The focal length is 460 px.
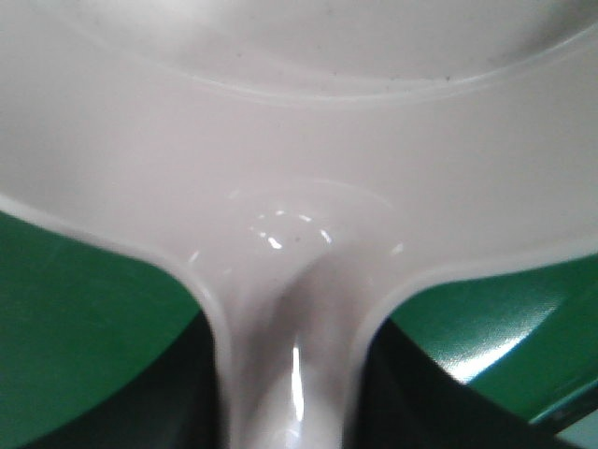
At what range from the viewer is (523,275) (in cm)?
17.6

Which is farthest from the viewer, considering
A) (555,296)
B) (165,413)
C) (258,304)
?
(555,296)

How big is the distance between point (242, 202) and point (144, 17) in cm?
5.0

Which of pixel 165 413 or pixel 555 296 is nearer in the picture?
pixel 165 413

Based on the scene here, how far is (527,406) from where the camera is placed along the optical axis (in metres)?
0.211

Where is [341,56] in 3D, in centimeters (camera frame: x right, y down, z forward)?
(1.4, -3.6, 11.5)

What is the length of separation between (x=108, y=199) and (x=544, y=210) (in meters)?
0.104

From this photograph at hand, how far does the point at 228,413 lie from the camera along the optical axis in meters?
0.091

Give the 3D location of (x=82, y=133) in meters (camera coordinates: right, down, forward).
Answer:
(-0.048, -0.017, 0.110)

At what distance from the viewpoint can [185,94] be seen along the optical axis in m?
0.116

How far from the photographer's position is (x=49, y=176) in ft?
0.357

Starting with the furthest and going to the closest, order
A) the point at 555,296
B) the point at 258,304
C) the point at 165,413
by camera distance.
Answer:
the point at 555,296 → the point at 258,304 → the point at 165,413

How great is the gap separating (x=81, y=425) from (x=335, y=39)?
0.093 metres

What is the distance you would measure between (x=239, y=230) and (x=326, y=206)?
0.074ft

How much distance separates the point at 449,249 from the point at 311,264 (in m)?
0.035

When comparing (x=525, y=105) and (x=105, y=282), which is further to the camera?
(x=105, y=282)

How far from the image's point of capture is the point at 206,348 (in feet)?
0.281

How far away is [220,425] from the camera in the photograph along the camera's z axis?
0.088 metres

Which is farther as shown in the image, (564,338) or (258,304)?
(564,338)

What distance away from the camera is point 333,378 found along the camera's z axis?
96 millimetres

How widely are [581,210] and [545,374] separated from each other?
0.137 m

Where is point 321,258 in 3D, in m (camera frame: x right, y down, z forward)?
(0.008, 0.013, 0.109)

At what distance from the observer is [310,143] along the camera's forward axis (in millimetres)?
117
